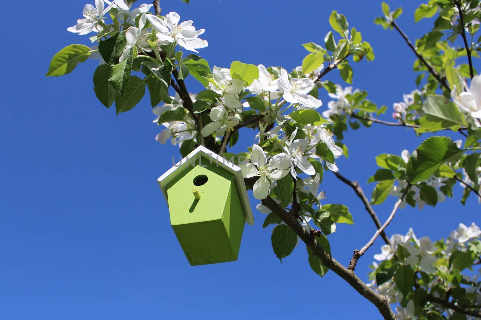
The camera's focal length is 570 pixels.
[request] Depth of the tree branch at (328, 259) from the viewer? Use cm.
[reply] 47.1
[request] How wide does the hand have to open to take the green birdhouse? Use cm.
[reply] 6.0
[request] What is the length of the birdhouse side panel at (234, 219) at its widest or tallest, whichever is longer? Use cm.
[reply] 6.1
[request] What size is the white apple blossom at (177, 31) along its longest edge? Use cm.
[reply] 5.2
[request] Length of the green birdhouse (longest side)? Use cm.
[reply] 8.7
